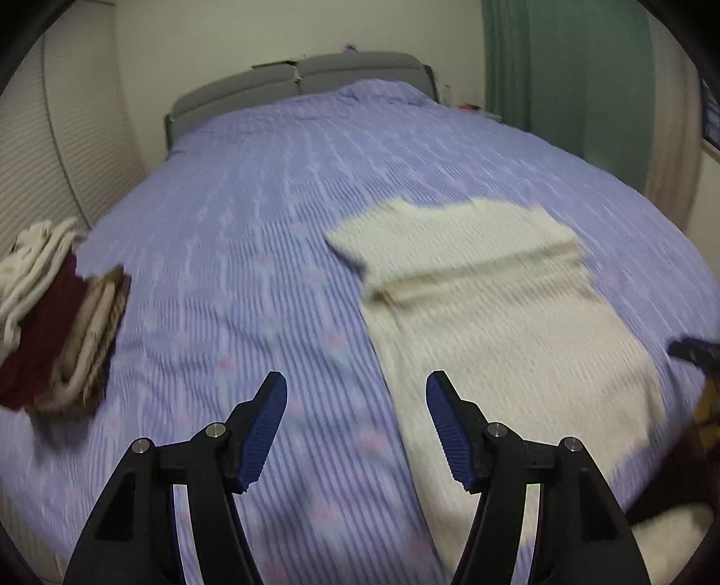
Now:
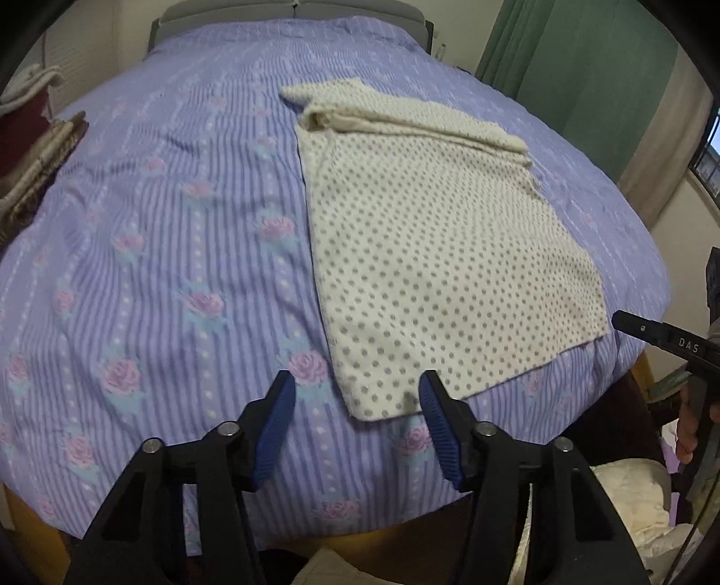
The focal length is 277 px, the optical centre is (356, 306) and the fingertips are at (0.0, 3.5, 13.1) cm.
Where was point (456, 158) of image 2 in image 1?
[517, 294]
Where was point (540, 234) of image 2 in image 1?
[601, 353]
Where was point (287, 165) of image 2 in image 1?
[366, 370]
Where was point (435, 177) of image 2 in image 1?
[504, 336]
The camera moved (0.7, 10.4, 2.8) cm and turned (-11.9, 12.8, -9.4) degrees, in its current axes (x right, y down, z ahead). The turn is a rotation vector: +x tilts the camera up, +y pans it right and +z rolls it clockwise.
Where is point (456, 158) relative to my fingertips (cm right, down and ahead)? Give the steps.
In image 1: (517, 294)
Lens distortion: too large to triangulate
Depth: about 22.9 cm
Right of the camera: about 9.7 cm
Down from the camera: about -14.4 cm
From the fingertips = (right, down, depth) - fingertips = (9.7, -14.4, 22.9) - (0.0, 3.5, 13.1) = (9.7, -17.9, 9.8) cm
Between the fingers? no
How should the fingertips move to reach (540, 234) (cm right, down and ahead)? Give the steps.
In image 1: (601, 353)
Lens distortion: too large to triangulate
Depth: about 21.3 cm
Right of the camera: about 17.4 cm
Down from the camera: about -6.8 cm
From the fingertips = (right, down, depth) - fingertips = (17.4, -6.8, 21.3) - (0.0, 3.5, 13.1) = (17.4, -10.3, 8.2) cm
Between the fingers? no
